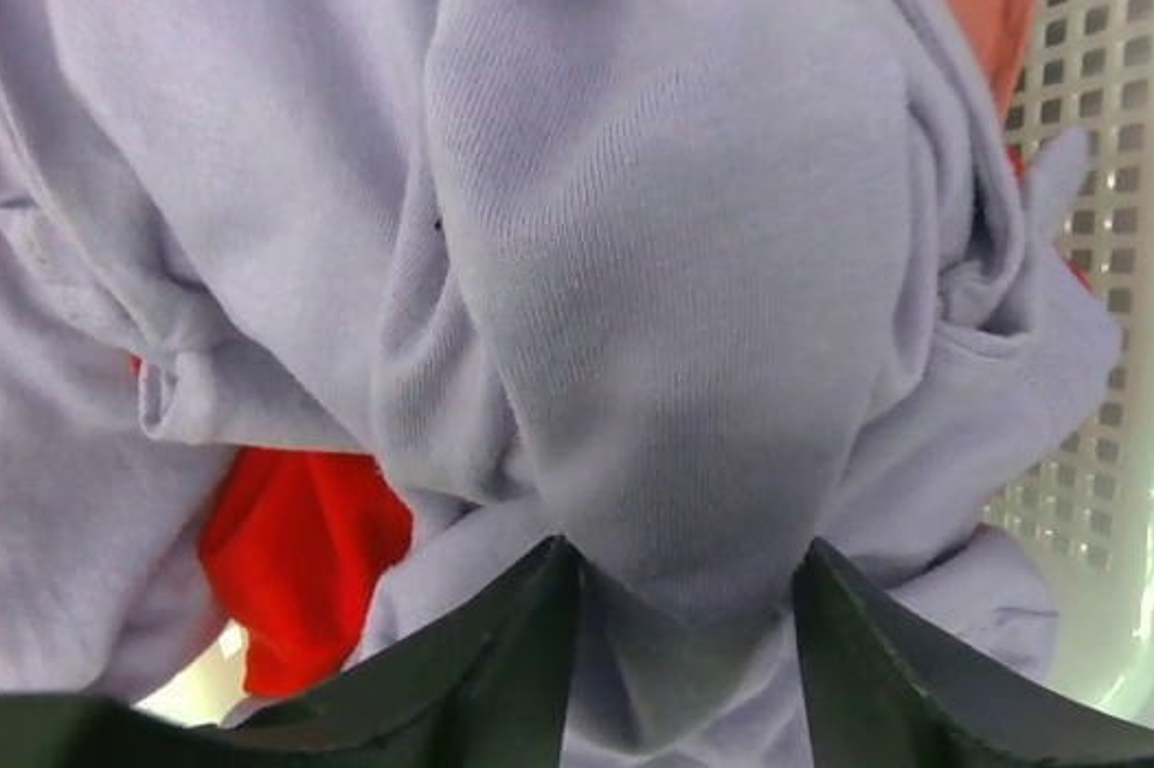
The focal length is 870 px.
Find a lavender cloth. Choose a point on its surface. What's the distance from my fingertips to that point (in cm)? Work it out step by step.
Where the fingertips would meet: pixel (683, 552), depth ~ 14.9 cm
Lavender cloth: pixel (740, 303), depth ~ 11.1 cm
Forward = object depth - fingertip depth = 11.1 - 14.9 = -3.8 cm
Right of the fingertips ~ 0.8 cm
Down from the fingertips ~ -3.6 cm
Straight-line distance = sqrt(forward**2 + right**2 + down**2) = sqrt((-3.8)**2 + 0.8**2 + (-3.6)**2) = 5.3 cm
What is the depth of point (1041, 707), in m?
0.077
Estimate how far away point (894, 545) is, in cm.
17.0
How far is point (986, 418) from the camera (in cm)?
16.9
